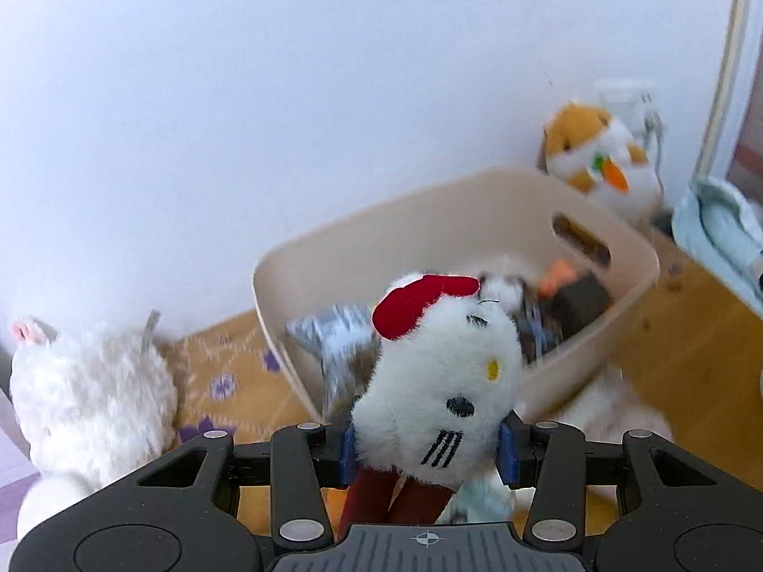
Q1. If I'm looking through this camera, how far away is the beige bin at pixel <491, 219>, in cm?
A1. about 44.8 centimeters

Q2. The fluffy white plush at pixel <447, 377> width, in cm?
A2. about 4.2 centimeters

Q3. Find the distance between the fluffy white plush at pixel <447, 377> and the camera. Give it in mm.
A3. about 121 millimeters

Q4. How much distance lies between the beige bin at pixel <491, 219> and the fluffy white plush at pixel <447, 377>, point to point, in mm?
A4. about 350 millimeters

